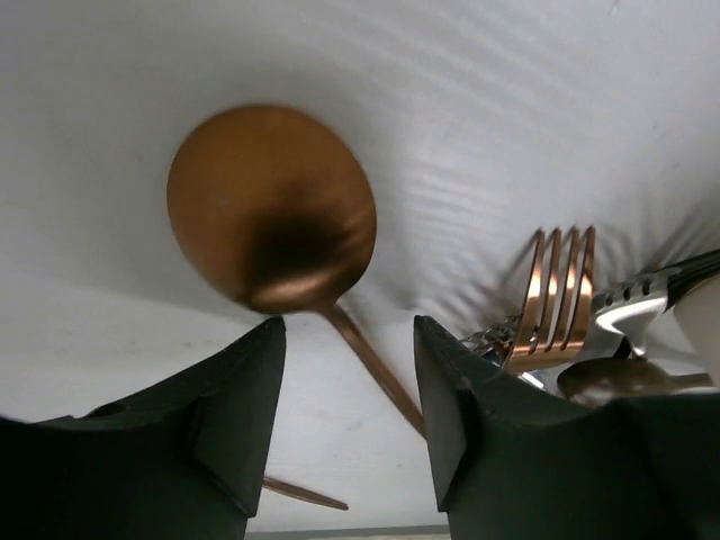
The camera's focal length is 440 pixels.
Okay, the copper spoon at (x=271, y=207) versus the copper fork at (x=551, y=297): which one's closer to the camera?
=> The copper spoon is the nearer one.
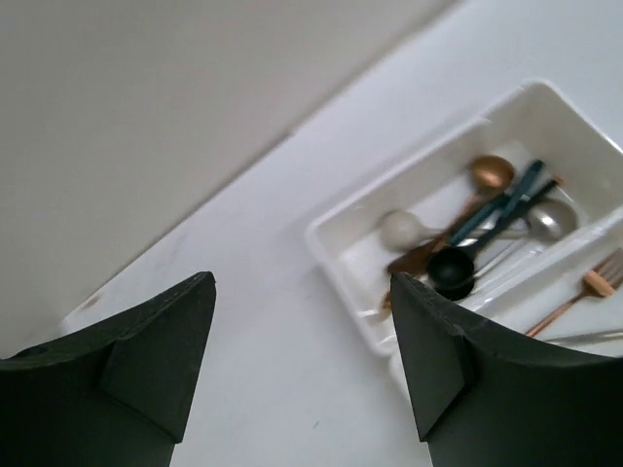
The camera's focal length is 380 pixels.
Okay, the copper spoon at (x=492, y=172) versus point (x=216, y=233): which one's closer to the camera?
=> The copper spoon at (x=492, y=172) is the nearer one.
